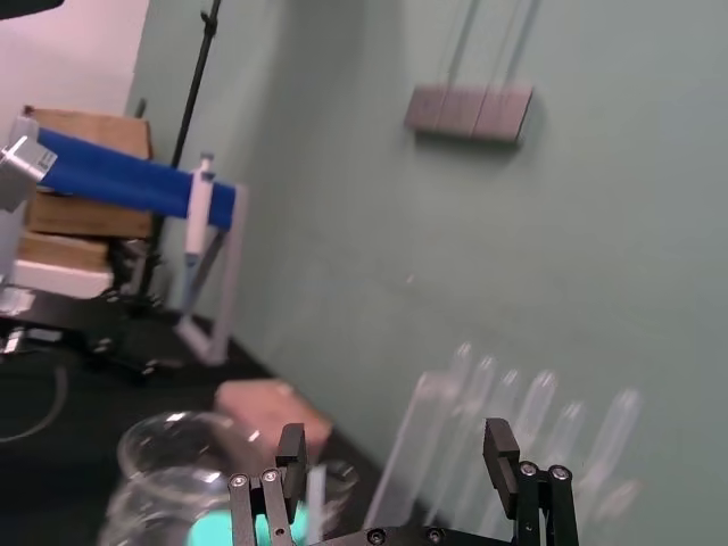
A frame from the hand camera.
**Question:** Which is closer: the spot at x=271, y=65, the spot at x=626, y=375?
**Answer:** The spot at x=626, y=375.

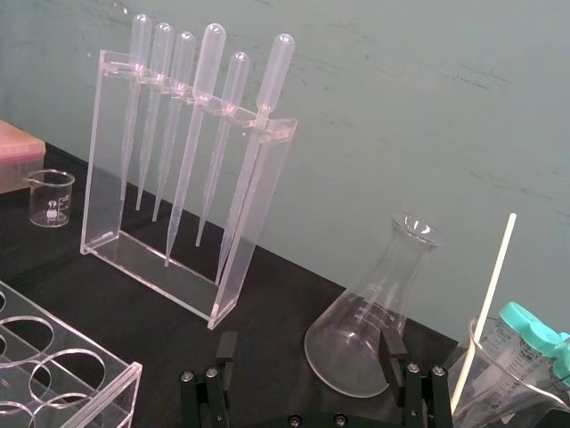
**Question:** Which is closer: the spot at x=65, y=148, the spot at x=316, y=232?
**Answer:** The spot at x=316, y=232.

